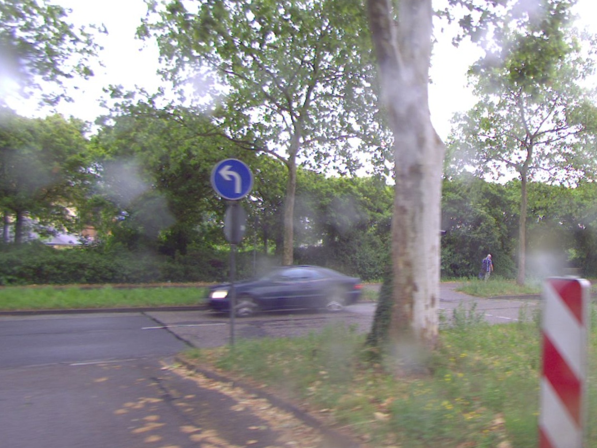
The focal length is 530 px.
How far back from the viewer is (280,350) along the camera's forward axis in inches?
306

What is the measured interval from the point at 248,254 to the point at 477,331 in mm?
20289

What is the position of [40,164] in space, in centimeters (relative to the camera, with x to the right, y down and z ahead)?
(-954, -208, 2200)

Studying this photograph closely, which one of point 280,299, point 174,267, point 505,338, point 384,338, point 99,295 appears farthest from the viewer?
point 174,267

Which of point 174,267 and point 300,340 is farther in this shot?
point 174,267

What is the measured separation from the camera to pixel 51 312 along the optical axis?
48.8 feet

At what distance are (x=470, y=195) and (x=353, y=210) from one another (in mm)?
6182

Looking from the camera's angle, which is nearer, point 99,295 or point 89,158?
point 99,295

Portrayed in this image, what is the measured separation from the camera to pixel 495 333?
865cm

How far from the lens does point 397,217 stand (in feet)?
20.3

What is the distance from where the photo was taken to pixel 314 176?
27.6 metres

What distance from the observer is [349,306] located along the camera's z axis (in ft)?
51.4

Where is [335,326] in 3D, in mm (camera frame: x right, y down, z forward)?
(694, 1797, 9571)

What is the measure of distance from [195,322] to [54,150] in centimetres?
1319

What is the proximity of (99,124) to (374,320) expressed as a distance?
523 inches

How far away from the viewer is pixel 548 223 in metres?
31.7

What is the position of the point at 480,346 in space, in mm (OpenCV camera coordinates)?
(2791, 1808, 7723)

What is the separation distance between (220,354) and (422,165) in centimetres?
388

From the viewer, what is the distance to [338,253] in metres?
26.7

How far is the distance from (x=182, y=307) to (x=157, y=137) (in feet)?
19.6

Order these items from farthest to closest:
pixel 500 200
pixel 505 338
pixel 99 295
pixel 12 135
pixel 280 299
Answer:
pixel 500 200
pixel 12 135
pixel 99 295
pixel 280 299
pixel 505 338

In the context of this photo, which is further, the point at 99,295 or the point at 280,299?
the point at 99,295

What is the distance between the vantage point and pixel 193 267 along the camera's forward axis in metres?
23.4
